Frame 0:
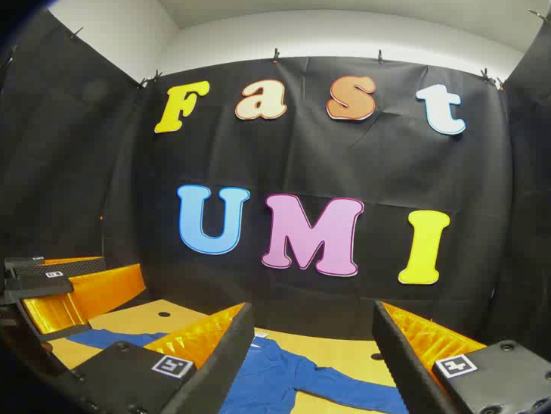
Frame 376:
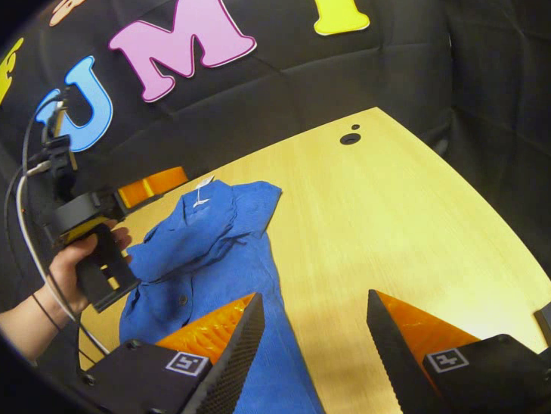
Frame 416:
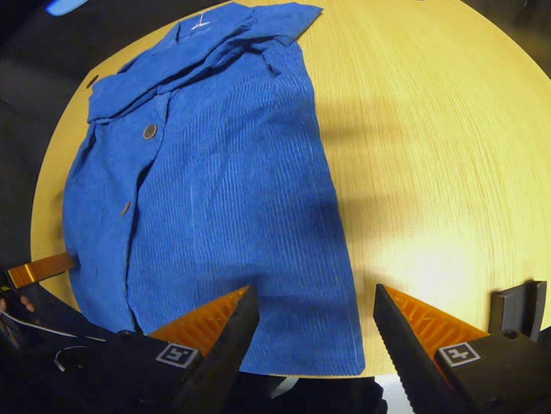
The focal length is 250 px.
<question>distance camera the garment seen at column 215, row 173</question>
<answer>About 8.2 in from the camera.</answer>
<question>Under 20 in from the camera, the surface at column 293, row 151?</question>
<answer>yes</answer>
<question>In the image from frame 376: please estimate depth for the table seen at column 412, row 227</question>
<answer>Somewhere near 12.6 in.</answer>
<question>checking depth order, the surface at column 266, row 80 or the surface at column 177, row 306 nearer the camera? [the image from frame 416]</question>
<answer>The surface at column 177, row 306, I think.</answer>
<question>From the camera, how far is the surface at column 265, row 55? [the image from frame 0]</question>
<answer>Roughly 41.9 in from the viewpoint.</answer>
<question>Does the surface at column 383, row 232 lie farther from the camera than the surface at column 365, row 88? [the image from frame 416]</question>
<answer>no</answer>
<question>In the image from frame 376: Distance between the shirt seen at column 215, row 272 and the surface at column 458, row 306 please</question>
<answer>Best guess: 15.5 in.</answer>
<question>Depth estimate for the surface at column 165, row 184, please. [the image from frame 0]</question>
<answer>It's about 40.1 in away.</answer>
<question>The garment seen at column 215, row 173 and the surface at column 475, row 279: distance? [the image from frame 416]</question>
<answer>That's roughly 9.4 in.</answer>
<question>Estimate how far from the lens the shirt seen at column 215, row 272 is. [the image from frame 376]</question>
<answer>Its depth is about 16.8 in.</answer>
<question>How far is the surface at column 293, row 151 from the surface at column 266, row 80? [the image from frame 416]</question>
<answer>Just about 4.4 in.</answer>
